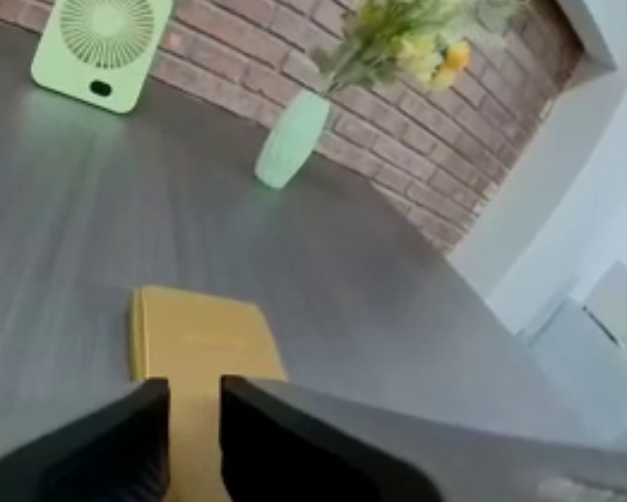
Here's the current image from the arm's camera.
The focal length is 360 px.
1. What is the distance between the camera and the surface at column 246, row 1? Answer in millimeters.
573 millimeters
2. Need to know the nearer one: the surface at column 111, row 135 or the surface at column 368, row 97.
the surface at column 111, row 135
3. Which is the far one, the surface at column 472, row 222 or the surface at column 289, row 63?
the surface at column 472, row 222
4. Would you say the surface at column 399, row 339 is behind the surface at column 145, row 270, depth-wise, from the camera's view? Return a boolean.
true
